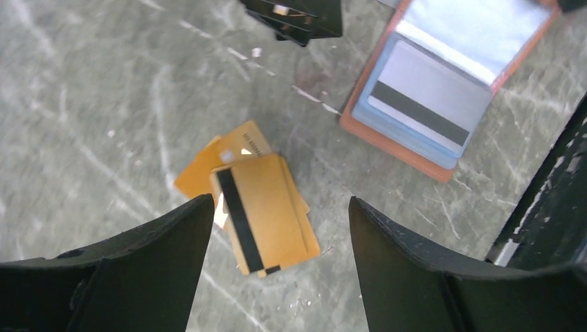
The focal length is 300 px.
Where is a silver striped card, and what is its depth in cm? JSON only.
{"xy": [426, 97], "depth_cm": 23.1}
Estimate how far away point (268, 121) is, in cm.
23.6
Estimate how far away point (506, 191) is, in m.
0.26
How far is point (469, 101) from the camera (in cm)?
23.4
